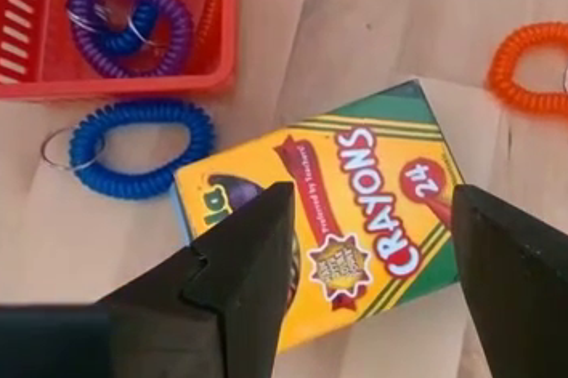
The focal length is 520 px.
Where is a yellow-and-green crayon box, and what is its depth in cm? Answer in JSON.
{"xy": [339, 215], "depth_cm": 18.2}
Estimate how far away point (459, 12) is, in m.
0.23
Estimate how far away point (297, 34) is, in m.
0.23
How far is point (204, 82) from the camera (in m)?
0.16
